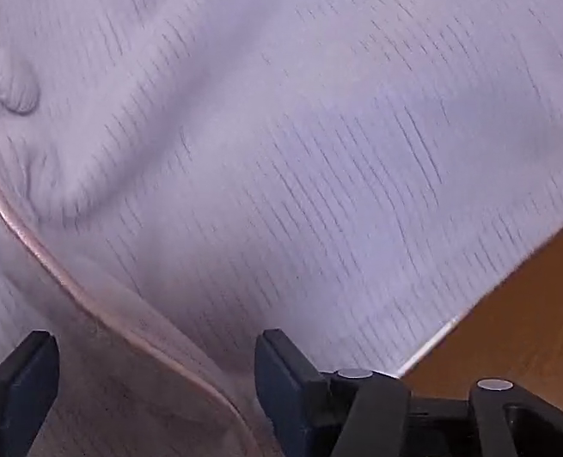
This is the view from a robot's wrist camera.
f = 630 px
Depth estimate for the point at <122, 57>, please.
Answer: 207 millimeters
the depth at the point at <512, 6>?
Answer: 188 millimeters
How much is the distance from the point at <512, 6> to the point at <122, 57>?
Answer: 129 millimeters
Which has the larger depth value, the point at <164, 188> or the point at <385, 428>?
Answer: The point at <164, 188>
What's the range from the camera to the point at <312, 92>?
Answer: 189 millimeters
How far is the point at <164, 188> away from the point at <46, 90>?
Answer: 61 millimeters
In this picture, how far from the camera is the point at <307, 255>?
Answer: 174 millimeters
